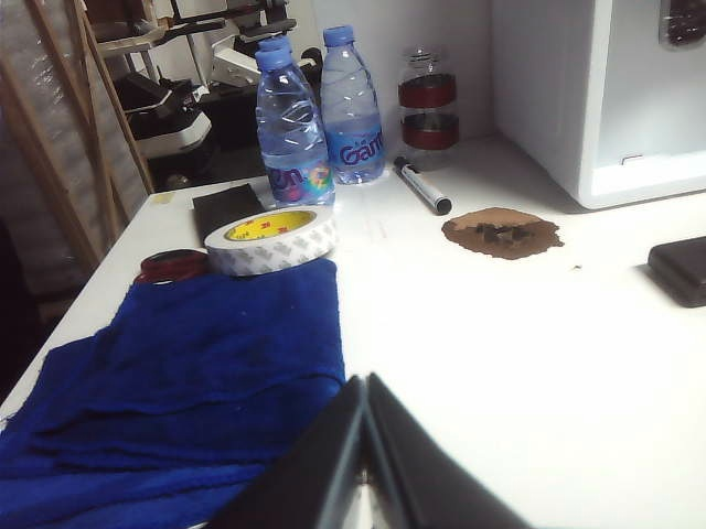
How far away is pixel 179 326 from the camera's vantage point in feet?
1.246

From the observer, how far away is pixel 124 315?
411 millimetres

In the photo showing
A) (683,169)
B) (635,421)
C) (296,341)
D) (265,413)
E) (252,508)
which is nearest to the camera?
(252,508)

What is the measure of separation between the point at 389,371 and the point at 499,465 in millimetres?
92

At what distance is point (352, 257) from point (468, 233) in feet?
0.357

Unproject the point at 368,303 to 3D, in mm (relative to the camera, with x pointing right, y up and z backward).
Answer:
(5, -30, -395)

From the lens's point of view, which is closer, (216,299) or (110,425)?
(110,425)

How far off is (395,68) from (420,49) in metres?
0.037

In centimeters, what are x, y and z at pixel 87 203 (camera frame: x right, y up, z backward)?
(-99.0, 22.7, -181.0)

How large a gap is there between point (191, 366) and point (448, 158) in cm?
39.7

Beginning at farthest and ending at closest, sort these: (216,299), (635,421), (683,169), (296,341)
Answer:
(683,169) → (216,299) → (296,341) → (635,421)

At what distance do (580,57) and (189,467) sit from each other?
16.06 inches

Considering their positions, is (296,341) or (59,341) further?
(59,341)

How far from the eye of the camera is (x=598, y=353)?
12.31 inches

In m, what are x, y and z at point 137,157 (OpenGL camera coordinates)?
(-0.969, 0.470, -2.162)

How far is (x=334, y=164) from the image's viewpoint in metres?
0.584

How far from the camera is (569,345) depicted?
1.056 ft

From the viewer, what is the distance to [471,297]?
379mm

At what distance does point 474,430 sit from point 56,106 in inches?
75.97

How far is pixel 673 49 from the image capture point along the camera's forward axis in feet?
1.231

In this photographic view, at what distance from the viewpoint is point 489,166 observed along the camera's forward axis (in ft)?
1.912

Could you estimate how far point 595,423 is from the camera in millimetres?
273
